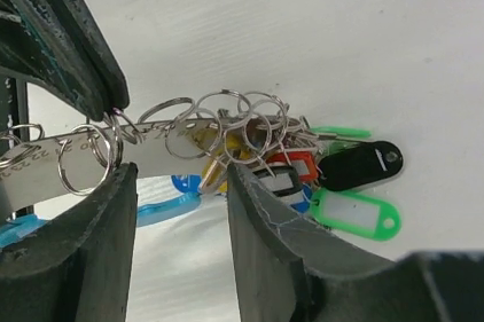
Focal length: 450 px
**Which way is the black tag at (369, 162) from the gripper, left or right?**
right

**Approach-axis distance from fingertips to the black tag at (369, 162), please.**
5.8 cm

